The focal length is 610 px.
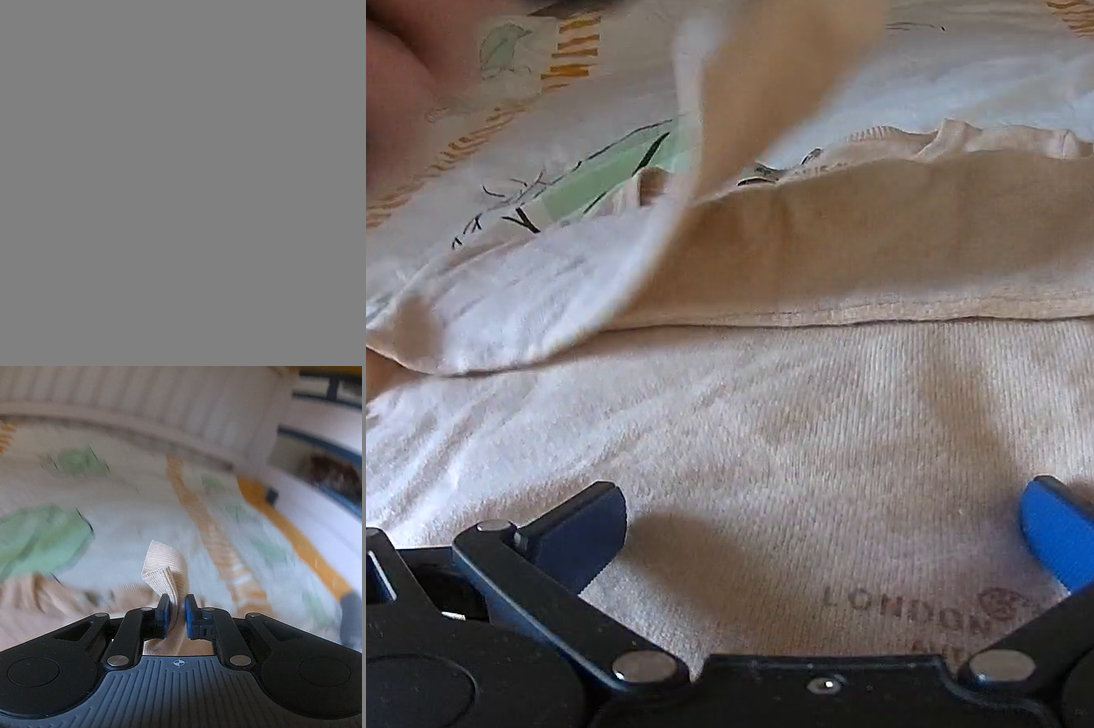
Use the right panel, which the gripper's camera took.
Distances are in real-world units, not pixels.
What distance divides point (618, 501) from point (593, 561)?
0.70 inches

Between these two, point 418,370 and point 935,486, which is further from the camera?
point 418,370

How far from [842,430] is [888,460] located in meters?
0.02

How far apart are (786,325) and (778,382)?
28 millimetres

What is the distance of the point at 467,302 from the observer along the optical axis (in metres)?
0.28

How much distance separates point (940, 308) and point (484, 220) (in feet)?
1.33

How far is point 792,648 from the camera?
10.4 cm

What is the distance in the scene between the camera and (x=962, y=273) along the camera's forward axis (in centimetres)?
18.1

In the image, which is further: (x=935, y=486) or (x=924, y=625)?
(x=935, y=486)

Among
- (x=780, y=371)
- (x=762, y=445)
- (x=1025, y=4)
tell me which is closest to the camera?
(x=762, y=445)

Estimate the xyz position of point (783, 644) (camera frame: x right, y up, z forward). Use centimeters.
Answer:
(0.9, -5.3, 10.5)

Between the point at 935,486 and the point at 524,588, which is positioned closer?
the point at 524,588

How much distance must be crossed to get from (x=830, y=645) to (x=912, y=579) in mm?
20

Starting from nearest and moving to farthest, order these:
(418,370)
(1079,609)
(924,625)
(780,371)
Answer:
(1079,609) → (924,625) → (780,371) → (418,370)

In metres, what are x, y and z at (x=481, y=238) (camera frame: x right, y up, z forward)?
(-0.175, 0.085, 0.392)

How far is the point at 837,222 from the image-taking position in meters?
0.22

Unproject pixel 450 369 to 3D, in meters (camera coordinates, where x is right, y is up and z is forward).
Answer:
(-0.123, -0.003, 0.247)

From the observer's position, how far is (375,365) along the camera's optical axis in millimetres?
265

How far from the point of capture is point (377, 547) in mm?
81

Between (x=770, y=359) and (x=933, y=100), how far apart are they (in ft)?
0.92

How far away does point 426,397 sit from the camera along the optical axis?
0.24m

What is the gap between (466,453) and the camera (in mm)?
190

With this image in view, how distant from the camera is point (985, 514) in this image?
0.12 metres
